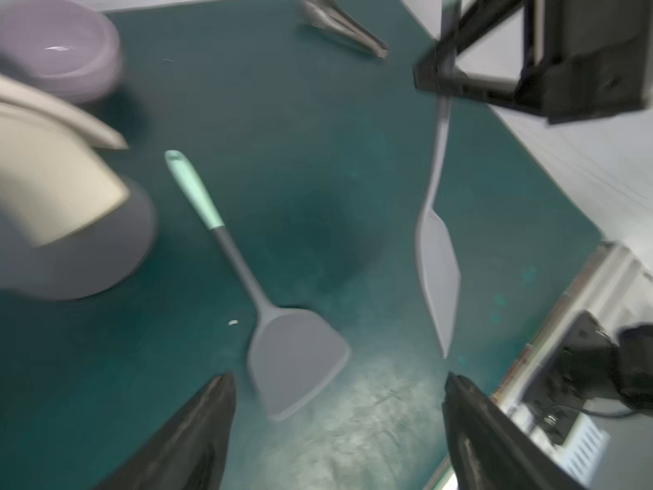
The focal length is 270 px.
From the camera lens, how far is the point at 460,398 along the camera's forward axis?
3.25 inches

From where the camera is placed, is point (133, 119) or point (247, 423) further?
point (133, 119)

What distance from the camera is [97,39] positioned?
334 mm

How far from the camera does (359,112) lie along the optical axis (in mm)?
454

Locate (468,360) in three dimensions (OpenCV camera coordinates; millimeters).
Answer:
(187, 141, 354)

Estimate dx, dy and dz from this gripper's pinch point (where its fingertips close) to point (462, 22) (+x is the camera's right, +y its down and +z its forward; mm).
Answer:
(70, -161, 46)

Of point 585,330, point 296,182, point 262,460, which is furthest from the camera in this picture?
point 585,330

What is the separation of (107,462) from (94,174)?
8.99 inches

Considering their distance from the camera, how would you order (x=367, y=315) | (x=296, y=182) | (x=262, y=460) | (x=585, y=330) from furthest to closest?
(x=585, y=330), (x=296, y=182), (x=367, y=315), (x=262, y=460)

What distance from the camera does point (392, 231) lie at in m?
0.391

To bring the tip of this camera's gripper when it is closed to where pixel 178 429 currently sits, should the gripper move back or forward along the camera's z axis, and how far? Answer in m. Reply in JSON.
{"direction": "back", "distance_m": 0.025}

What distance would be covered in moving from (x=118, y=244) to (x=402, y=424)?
14.25 inches

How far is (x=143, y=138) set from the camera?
13.87 inches

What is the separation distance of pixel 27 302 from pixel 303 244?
270mm

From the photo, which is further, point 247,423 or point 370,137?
point 370,137

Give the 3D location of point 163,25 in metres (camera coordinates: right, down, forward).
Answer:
(-0.247, -0.312, 0.420)

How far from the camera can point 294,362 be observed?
0.286m

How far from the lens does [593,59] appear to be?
3.69 inches

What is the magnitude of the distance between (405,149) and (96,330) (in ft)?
1.493

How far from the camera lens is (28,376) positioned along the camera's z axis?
257 mm

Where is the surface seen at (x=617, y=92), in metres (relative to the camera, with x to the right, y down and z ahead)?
(0.107, -0.052, 0.094)

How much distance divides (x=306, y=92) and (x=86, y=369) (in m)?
0.425

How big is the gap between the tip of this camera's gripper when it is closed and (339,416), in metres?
0.240

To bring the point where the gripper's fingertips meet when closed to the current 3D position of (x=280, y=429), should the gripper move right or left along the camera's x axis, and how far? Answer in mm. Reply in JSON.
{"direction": "left", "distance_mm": 50}

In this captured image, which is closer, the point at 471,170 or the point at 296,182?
the point at 296,182

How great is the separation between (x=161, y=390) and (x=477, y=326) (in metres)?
0.380

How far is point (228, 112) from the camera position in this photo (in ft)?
1.293
